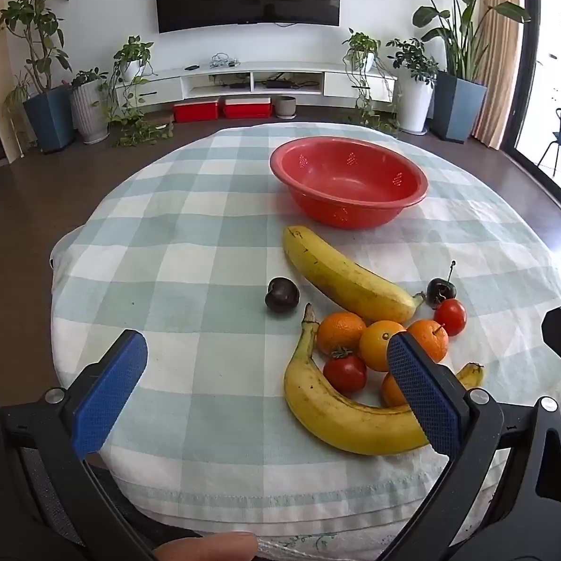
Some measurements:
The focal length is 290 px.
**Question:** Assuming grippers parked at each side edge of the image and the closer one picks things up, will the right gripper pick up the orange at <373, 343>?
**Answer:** yes

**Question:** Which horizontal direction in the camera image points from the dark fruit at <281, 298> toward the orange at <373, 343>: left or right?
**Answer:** right

